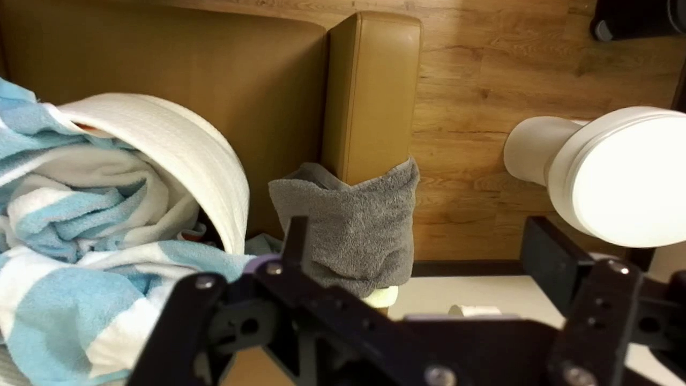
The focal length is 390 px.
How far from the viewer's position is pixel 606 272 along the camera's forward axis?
0.376 feet

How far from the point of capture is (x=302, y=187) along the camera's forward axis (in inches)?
23.81

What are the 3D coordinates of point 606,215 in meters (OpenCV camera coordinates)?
(0.658, 0.054, 0.992)

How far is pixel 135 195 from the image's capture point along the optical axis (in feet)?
1.642

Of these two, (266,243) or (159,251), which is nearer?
(159,251)

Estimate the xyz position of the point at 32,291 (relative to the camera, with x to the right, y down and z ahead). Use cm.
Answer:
(-35.8, 11.1, 45.0)

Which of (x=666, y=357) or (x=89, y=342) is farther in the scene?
(x=89, y=342)

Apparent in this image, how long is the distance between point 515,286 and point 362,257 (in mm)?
1057

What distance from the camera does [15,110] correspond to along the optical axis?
0.398 m

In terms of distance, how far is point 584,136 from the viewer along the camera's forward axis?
3.216 feet

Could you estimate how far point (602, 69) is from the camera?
4.490ft

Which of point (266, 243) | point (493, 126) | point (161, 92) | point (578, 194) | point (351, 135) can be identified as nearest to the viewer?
point (351, 135)

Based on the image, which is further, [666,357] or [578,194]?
[578,194]

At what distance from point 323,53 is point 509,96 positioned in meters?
0.842

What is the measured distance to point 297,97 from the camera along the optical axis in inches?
29.75

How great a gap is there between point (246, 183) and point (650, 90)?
1.507 meters

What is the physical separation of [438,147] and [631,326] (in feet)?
4.284

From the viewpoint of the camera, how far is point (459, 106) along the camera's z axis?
1318mm

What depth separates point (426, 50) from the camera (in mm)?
1240

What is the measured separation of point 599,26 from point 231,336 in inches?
62.19

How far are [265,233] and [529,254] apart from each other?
2.357 feet

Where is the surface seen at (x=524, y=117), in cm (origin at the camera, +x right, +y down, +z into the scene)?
(62.7, -26.9, 137.3)

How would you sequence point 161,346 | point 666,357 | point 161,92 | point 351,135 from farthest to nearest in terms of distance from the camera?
point 161,92 → point 351,135 → point 666,357 → point 161,346
